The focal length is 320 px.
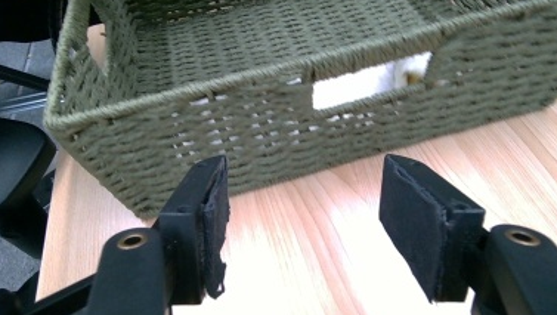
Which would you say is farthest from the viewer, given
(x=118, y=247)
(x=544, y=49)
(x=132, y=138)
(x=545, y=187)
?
(x=545, y=187)

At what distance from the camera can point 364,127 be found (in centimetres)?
24.5

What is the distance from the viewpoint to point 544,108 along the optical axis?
296mm

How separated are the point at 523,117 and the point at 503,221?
4.45 inches

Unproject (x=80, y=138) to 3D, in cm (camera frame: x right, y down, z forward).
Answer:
(-11.0, -1.1, 17.7)

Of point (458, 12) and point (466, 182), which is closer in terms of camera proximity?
point (466, 182)

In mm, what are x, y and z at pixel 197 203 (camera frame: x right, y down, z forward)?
(-18, 10, 72)

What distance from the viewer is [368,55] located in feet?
0.623

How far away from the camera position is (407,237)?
0.281 feet

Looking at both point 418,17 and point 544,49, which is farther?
point 418,17

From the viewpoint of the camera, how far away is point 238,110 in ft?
0.636

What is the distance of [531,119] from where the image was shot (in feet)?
0.959

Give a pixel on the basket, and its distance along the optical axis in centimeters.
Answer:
[260,120], 20.7 centimeters

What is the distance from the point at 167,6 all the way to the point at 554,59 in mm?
383

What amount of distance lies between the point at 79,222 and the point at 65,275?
42 millimetres

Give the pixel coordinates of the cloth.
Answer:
(364, 87)

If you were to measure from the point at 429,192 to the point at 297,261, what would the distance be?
17.5 cm

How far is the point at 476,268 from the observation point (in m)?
0.068

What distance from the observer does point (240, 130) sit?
209 mm
